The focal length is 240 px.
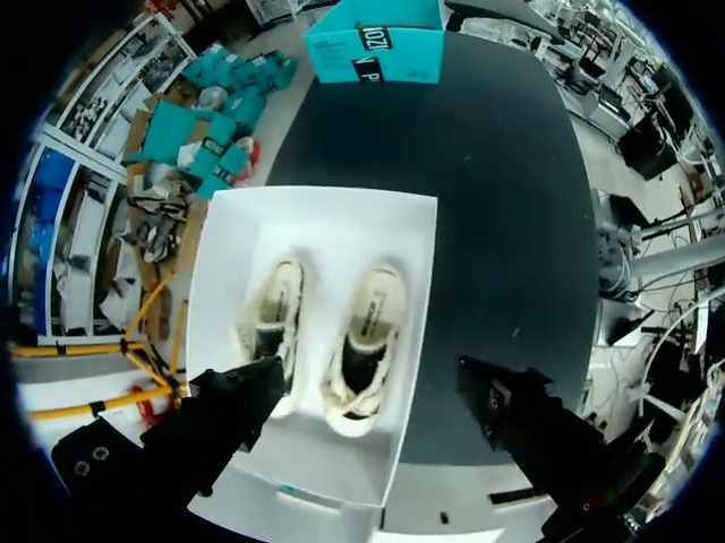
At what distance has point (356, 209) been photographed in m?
0.30

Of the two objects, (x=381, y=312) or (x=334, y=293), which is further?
(x=334, y=293)

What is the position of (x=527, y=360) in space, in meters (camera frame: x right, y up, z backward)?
(0.265, -0.137, -0.320)

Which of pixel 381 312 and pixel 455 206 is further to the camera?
pixel 455 206

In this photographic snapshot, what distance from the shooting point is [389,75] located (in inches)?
15.62

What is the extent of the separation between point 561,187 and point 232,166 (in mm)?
1496

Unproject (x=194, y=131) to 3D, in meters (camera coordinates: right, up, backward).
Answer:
(-1.058, 0.889, -0.952)

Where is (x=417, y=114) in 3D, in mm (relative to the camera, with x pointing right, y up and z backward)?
(99, 332, -397)

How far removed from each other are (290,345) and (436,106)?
52.1 centimetres

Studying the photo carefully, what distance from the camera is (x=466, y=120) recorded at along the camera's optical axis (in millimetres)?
383

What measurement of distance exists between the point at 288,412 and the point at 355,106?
1.965 ft

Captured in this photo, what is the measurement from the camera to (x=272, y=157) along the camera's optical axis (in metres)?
1.29

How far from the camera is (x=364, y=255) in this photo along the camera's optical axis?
1.219 ft

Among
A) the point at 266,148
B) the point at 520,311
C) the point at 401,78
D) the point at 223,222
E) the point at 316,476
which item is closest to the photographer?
the point at 316,476

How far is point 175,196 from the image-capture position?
1.10m

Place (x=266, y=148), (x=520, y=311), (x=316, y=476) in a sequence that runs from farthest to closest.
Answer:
1. (x=266, y=148)
2. (x=520, y=311)
3. (x=316, y=476)

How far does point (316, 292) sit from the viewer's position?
374mm

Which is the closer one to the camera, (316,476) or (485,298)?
(316,476)

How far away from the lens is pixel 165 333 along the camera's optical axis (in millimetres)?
1287

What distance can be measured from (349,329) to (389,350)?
6.1 centimetres

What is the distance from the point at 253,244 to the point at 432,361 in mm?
355

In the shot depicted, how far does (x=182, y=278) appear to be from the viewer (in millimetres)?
1317

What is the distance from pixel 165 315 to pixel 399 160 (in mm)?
1847
